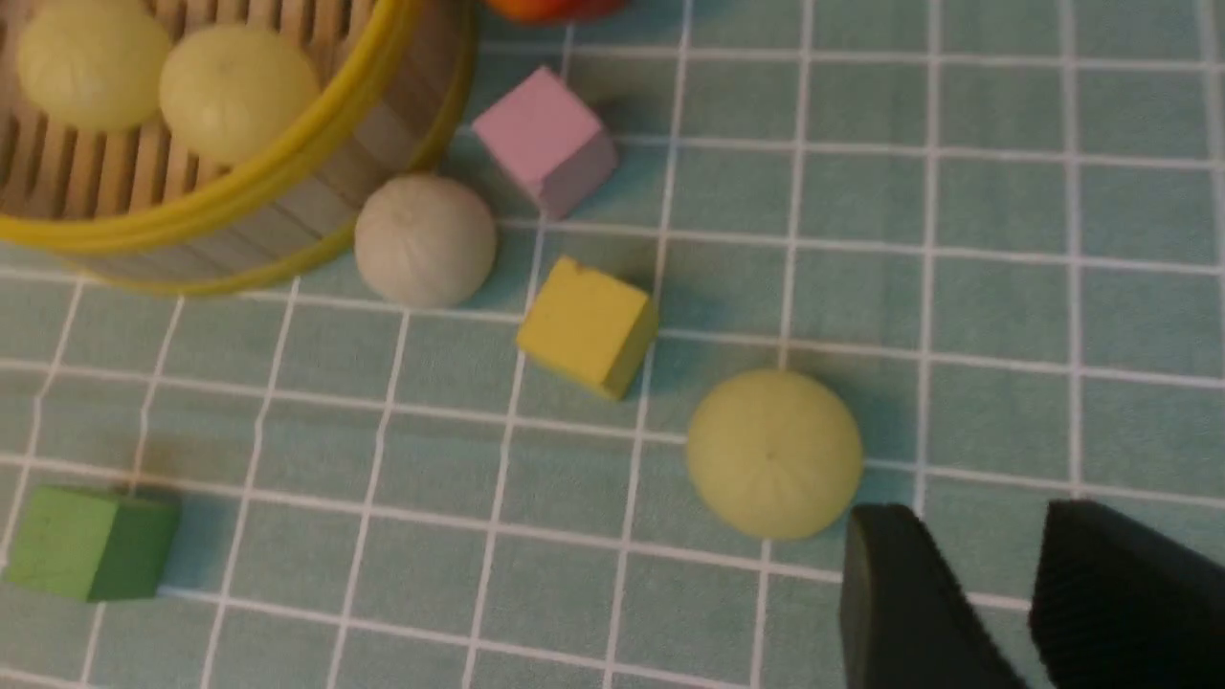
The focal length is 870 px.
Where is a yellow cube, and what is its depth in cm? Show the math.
Position in the image: (589, 328)
Opposite edges: (536, 300), (644, 354)
Size in pixels = √((644 − 536)² + (354 − 300)²) = 121 px
True size ≈ 4.3 cm
Distance = focal length × true size ÷ size in pixels = 870 × 4.3 ÷ 121 = 30.9 cm
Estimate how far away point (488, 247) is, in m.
0.323
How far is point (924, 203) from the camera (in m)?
0.317
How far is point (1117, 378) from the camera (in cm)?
28.9
